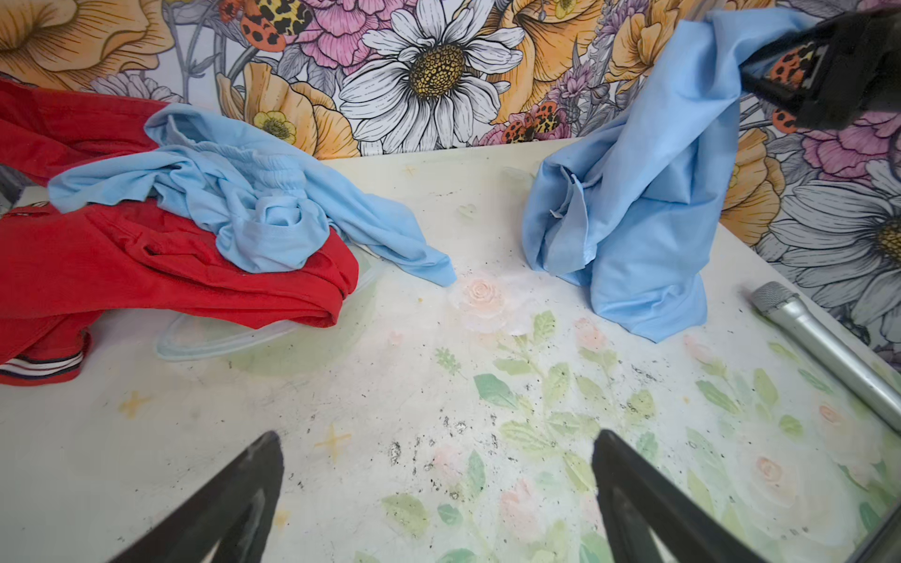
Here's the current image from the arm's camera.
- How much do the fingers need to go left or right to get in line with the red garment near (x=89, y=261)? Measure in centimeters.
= 25.9 left
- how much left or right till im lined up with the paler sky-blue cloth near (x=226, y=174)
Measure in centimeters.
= 20.5 left
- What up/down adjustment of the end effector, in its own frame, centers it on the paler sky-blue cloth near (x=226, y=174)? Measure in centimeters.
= 2.8 up
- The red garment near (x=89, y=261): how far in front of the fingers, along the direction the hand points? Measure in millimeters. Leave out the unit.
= 155
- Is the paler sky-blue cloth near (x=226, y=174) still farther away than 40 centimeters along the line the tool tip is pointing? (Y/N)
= N.
